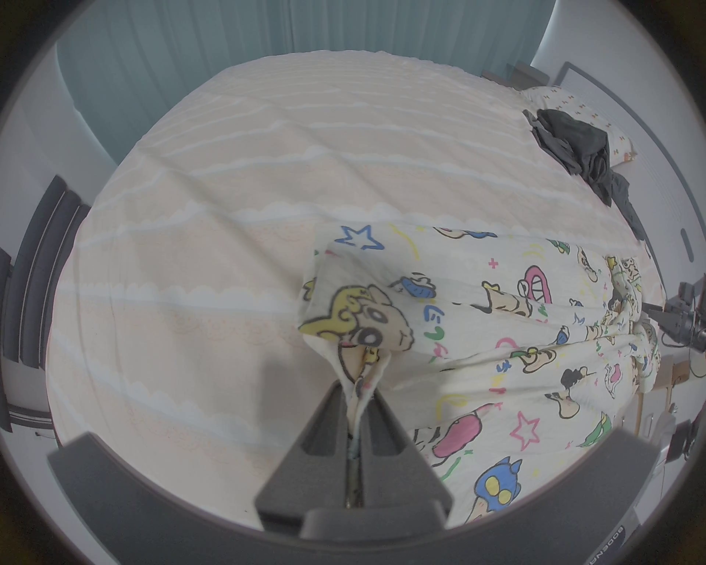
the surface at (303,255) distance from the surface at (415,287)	7.4 cm
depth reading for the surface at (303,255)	12.4 cm
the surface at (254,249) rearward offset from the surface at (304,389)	2.8 cm
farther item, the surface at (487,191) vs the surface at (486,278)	the surface at (487,191)
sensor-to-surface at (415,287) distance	10.3 cm
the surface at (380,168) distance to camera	16.0 cm
